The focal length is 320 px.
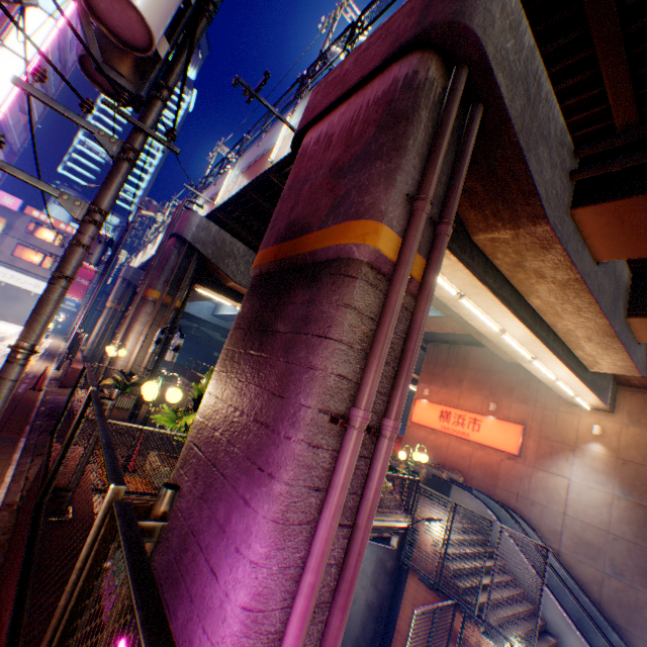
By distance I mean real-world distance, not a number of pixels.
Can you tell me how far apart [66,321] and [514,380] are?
4871 cm

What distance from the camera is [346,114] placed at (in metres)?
5.48

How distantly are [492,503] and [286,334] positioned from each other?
1532cm

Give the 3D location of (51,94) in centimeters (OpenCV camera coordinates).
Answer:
(-2498, -2099, 2966)

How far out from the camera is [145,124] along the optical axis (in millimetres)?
4258

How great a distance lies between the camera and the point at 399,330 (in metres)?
4.30

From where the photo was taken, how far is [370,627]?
10164mm

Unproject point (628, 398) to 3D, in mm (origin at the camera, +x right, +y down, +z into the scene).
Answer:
(13559, 3350, 14391)

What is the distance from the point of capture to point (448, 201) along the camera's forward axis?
4.38 metres

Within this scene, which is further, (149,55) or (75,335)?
(75,335)

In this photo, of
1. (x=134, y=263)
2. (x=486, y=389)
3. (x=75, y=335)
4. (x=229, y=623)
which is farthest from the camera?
(x=134, y=263)

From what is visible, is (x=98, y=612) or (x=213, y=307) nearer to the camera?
(x=98, y=612)

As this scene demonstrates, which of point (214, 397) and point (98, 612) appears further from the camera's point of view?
point (214, 397)

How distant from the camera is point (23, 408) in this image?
9.09 meters

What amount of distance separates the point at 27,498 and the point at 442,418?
1982 centimetres

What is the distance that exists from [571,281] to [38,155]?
8199 cm

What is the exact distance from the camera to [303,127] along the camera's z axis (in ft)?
22.0

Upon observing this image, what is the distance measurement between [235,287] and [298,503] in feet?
51.1

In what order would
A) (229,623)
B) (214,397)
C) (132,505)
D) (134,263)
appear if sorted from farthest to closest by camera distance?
(134,263), (214,397), (229,623), (132,505)

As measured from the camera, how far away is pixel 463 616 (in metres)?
8.73

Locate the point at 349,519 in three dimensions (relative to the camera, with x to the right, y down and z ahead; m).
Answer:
(0.31, 2.32, 3.83)

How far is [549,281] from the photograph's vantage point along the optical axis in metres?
7.37

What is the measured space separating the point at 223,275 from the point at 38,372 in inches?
360
